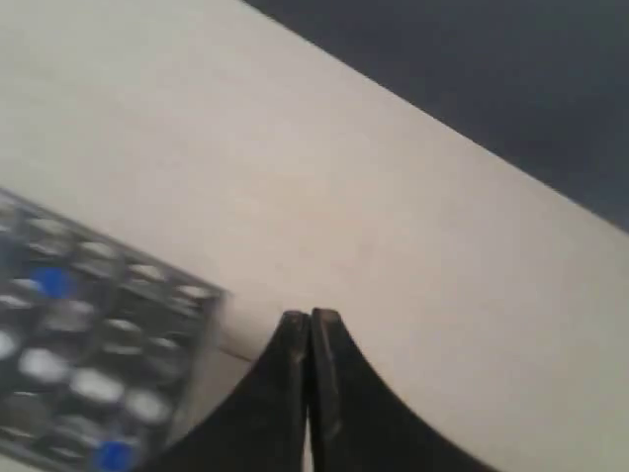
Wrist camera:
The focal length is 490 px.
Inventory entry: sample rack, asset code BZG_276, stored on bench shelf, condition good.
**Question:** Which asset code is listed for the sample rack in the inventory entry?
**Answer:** BZG_276

**Question:** Can you measure the blurred rack located at column 167, row 306 to the spot at column 326, row 428, in centimetres?
**Answer:** I get 20.2 cm.

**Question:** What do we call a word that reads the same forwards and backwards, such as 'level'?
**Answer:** A word that reads the same in both directions is called a palindrome.

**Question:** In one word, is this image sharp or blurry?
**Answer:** Blurry

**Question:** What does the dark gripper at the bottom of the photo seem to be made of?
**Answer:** Black plastic or rubber

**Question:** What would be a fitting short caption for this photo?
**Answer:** Blurry rack on a pale surface

